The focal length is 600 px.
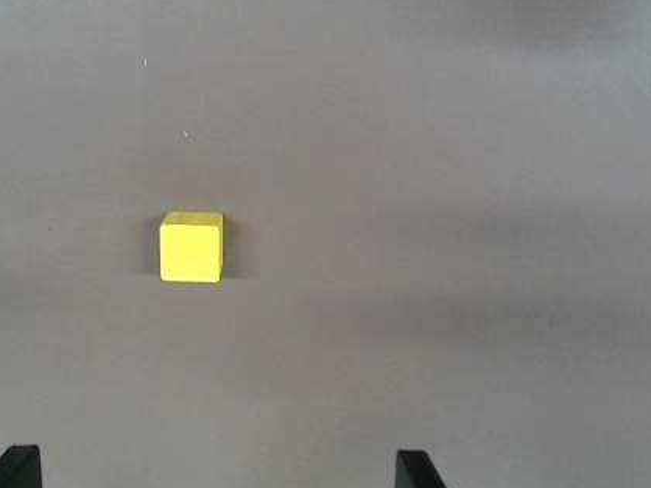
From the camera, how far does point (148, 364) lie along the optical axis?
0.568m

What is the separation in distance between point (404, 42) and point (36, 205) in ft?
1.138

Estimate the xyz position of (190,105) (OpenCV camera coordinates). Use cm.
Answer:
(-11.5, -11.8, 50.2)

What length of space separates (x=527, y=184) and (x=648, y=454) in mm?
320

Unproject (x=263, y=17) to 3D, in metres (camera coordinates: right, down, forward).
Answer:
(-0.051, -0.184, 0.488)

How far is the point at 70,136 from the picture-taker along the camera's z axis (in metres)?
0.500

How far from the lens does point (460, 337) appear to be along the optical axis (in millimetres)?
587

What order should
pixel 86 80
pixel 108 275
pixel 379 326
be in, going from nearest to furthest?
pixel 86 80, pixel 108 275, pixel 379 326

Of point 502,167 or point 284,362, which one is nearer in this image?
point 502,167

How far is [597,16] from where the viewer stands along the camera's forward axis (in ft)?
1.686

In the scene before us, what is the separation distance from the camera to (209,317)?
560 millimetres

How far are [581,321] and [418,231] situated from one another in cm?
18.4

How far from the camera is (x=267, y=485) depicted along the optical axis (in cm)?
61.9

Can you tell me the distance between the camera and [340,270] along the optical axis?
557 mm

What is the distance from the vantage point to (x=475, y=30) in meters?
0.508

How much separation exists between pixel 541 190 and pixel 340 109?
0.633 ft

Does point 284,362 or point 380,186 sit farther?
point 284,362

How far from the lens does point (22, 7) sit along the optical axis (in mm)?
466

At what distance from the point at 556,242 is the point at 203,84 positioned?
345 mm

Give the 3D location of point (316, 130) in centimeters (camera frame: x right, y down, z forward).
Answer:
(-0.8, -9.7, 51.9)

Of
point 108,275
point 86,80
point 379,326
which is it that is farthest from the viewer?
point 379,326

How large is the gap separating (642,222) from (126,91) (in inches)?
18.48

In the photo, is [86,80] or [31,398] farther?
[31,398]
